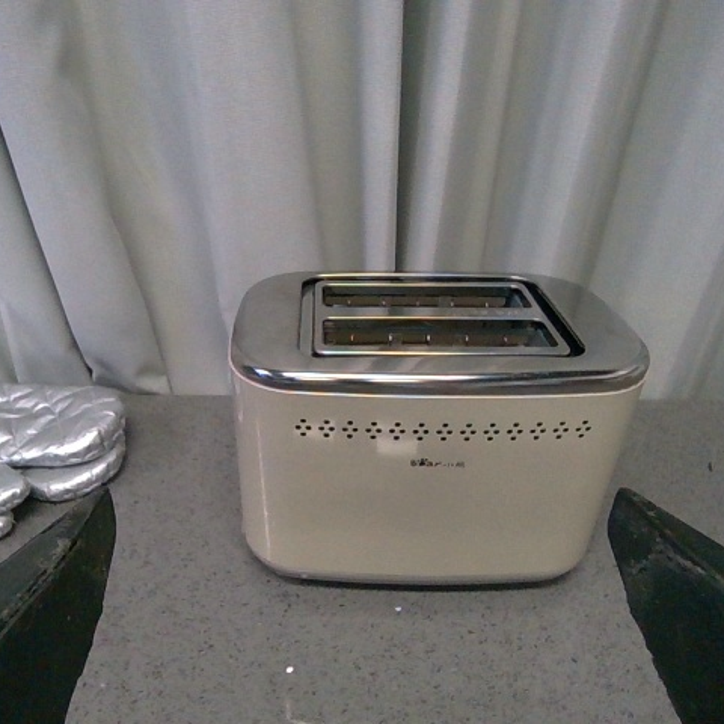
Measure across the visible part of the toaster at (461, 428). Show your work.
Physical size ≈ 23.0 cm
Opposite edges: (236, 428), (625, 428)
Apparent size = 625 - 236 = 389 px
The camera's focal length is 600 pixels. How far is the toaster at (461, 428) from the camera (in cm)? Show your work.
Distance from the camera = focal length · physical size / apparent size = 600 · 23.0 / 389 = 35.5 cm
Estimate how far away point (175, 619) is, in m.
0.401
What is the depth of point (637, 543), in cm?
9.3
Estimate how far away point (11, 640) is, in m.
0.070
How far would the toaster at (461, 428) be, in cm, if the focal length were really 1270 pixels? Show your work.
Distance from the camera = focal length · physical size / apparent size = 1270 · 23.0 / 389 = 75.1 cm
